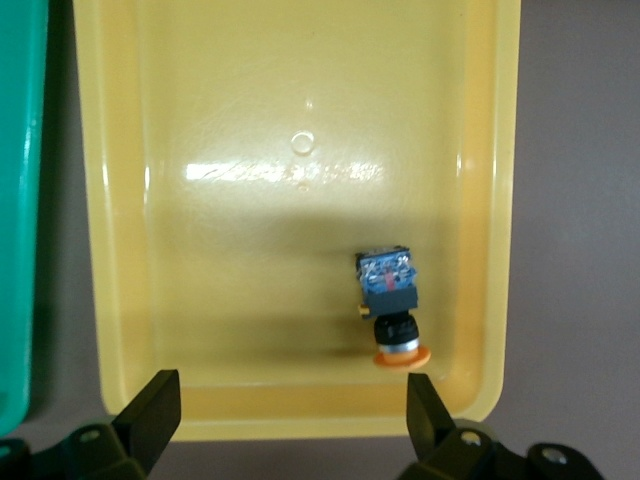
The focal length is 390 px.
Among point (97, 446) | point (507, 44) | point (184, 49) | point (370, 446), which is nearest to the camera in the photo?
point (97, 446)

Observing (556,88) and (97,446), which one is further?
(556,88)

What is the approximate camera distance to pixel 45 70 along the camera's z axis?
25.3 cm

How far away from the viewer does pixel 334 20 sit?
0.255 m

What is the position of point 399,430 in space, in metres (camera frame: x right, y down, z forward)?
(0.053, 0.129, 0.263)

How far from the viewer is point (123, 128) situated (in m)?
0.245

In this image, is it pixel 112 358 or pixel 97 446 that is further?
pixel 112 358

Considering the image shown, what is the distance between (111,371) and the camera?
9.80 inches

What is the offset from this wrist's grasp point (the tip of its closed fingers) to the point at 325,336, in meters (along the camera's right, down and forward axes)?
(0.013, 0.008, 0.114)

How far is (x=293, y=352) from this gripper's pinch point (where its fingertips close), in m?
0.116

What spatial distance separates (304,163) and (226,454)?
221 mm

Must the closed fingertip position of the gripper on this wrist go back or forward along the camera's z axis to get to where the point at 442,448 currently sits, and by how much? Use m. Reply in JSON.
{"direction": "back", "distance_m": 0.063}

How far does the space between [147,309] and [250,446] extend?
0.126 m

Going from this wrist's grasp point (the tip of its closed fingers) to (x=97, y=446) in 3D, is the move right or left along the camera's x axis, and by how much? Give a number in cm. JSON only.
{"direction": "left", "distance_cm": 4.9}

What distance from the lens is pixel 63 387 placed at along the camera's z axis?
276mm

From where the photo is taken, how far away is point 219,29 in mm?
253

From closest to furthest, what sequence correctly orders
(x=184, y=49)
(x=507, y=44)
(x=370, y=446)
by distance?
(x=507, y=44), (x=184, y=49), (x=370, y=446)

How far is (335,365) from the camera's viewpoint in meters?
0.280

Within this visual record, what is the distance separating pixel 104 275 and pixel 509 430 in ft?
1.013

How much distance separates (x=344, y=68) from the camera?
0.847 ft

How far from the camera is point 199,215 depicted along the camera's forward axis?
266mm

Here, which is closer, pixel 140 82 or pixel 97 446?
pixel 97 446

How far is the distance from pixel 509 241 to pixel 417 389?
15.4 centimetres

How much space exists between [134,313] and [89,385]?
7.0cm

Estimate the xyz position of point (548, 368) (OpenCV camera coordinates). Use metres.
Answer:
(0.169, 0.095, 0.287)

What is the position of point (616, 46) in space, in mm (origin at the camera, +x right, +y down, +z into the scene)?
(202, -134, 264)

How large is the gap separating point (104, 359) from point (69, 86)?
18.2 cm
